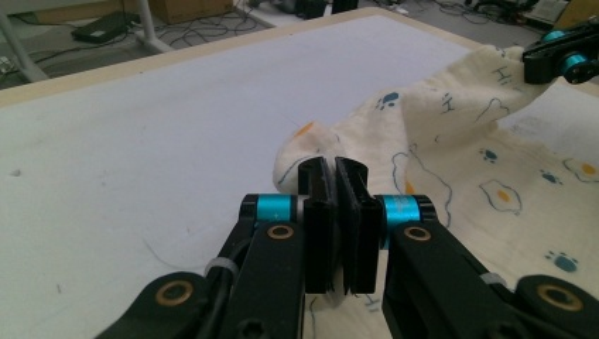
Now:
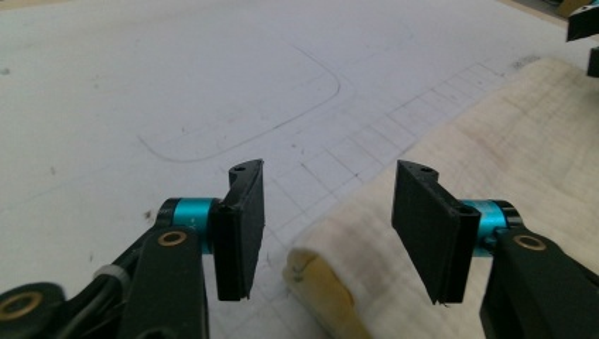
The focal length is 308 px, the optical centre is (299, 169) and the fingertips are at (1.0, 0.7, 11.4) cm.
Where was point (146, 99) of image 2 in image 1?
[151, 195]
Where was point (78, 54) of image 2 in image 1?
[87, 147]
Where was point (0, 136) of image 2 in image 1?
[8, 250]
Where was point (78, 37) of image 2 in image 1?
[87, 128]
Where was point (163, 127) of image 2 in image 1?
[168, 228]
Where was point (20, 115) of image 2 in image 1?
[29, 223]
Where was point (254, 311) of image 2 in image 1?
out of view
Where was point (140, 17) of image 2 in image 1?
[146, 100]
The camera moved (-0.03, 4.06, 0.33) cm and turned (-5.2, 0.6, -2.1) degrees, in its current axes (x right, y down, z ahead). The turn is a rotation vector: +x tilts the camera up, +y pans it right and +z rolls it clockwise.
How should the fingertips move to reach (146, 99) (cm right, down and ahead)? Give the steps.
Match in image 1: (151, 195)
Lens distortion: small
With the camera's turn undone = (151, 195) rotated by (5.2, -0.6, 2.1) degrees = (147, 162)
Shift in y = 162 - 99 = 63 px
Pixels from centre = 162 - 169 = -7 px
Depth = (focal length * move down - pixels from centre * move ahead) / shift = (308 * 4.06 - (-7) * 0.33) / 63 = (1250.48 - (-2.31)) / 63 = 1252.79 / 63 = 19.9 cm
Right of the camera ≈ -10.1 cm
Down from the camera ≈ -4.5 cm
Offset = (right, down, depth) - fingertips = (-10.1, -4.5, 19.9) - (1.0, 0.7, 11.4) = (-11.1, -5.2, 8.5) cm
Between the fingers? no
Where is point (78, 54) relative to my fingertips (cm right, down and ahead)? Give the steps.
Match in image 1: (87, 147)
Lens distortion: small
With the camera's turn undone = (87, 147) rotated by (5.2, -0.6, 2.1) degrees = (81, 110)
Shift in y = 110 - 54 = 56 px
Pixels from centre = 110 - 169 = -59 px
Depth = (focal length * move down - pixels from centre * move ahead) / shift = (308 * 4.06 - (-59) * 0.33) / 56 = (1250.48 - (-19.47)) / 56 = 1269.95 / 56 = 22.7 cm
Right of the camera ≈ -16.5 cm
Down from the camera ≈ -8.6 cm
Offset = (right, down, depth) - fingertips = (-16.5, -8.6, 22.7) - (1.0, 0.7, 11.4) = (-17.5, -9.3, 11.3) cm
Between the fingers? no
